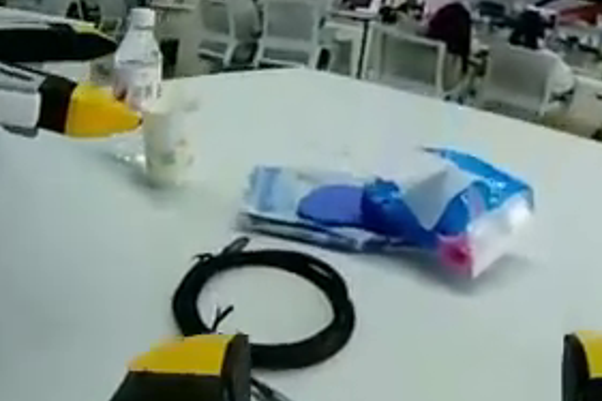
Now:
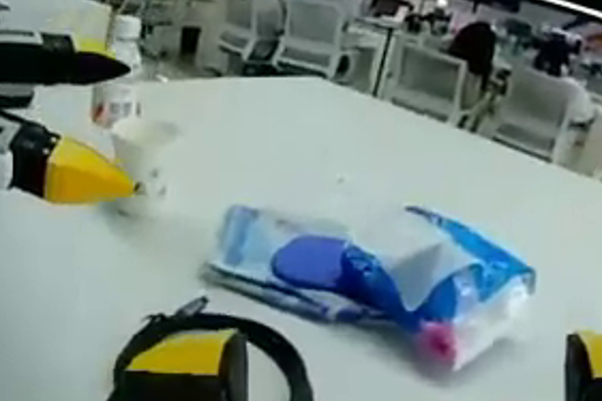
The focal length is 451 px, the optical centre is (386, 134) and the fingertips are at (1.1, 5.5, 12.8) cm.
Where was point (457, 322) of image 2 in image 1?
[470, 231]
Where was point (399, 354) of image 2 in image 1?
[422, 271]
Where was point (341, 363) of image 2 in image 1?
[373, 281]
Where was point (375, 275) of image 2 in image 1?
[393, 206]
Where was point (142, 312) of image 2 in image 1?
[191, 255]
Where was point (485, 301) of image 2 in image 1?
[491, 210]
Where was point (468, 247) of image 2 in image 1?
[471, 170]
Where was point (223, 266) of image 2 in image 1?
[257, 213]
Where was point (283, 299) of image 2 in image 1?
[314, 235]
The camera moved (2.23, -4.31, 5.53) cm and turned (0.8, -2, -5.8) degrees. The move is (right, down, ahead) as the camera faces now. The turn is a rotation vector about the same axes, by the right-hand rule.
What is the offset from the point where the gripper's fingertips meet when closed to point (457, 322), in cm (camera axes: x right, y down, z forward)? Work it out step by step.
In image 1: (470, 231)
Lens distortion: too large to triangulate
Estimated depth ~ 30.2 cm
Right of the camera ~ 5.1 cm
Down from the camera ~ 13.5 cm
Offset = (right, down, depth) - fingertips = (5.1, 13.5, 30.2) - (1.1, 5.5, 12.8) = (4.0, 8.0, 17.4) cm
Between the fingers? no
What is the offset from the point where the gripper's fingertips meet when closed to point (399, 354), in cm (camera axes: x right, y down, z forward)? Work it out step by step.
In image 1: (422, 271)
Lens distortion: too large to triangulate
Estimated depth ~ 32.0 cm
Right of the camera ~ 1.0 cm
Down from the camera ~ 17.1 cm
Offset = (right, down, depth) - fingertips = (1.0, 17.1, 32.0) - (1.1, 5.5, 12.8) = (-0.1, 11.6, 19.2) cm
Between the fingers? no
